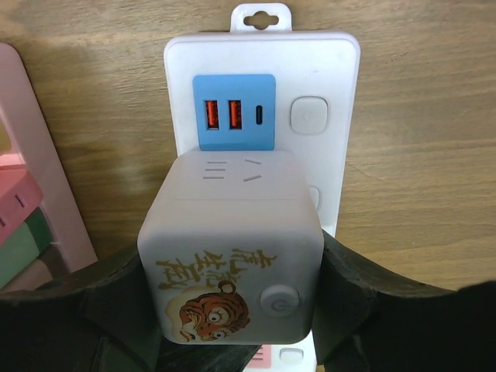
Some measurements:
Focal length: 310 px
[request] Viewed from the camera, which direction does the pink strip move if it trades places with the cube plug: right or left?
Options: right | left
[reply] right
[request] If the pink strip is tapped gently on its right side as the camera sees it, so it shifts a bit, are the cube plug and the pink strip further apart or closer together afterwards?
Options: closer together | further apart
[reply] further apart
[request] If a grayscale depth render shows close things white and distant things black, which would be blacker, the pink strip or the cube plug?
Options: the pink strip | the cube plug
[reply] the pink strip
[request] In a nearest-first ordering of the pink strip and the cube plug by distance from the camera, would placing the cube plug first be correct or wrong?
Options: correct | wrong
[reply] correct
